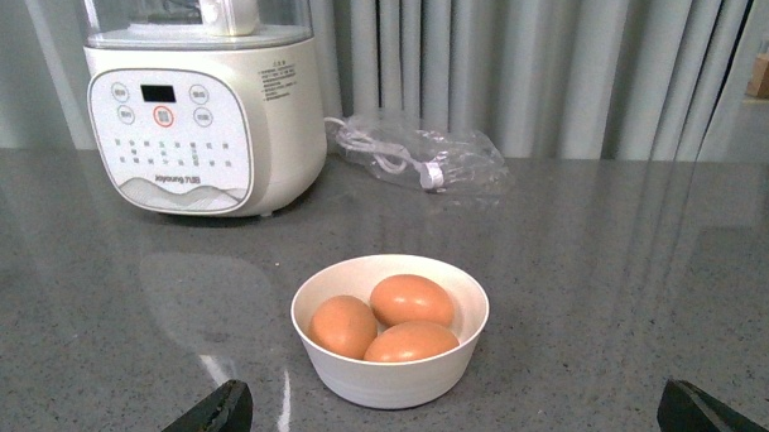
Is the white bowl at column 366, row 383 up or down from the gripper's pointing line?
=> down
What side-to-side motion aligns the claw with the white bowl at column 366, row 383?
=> 2.9cm left
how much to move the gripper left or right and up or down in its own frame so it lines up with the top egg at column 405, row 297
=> 0.8cm left; 10.2cm down
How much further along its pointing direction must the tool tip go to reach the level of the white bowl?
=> ~13.2cm
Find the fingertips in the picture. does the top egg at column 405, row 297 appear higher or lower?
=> higher
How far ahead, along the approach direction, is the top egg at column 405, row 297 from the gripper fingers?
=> ~20.2cm
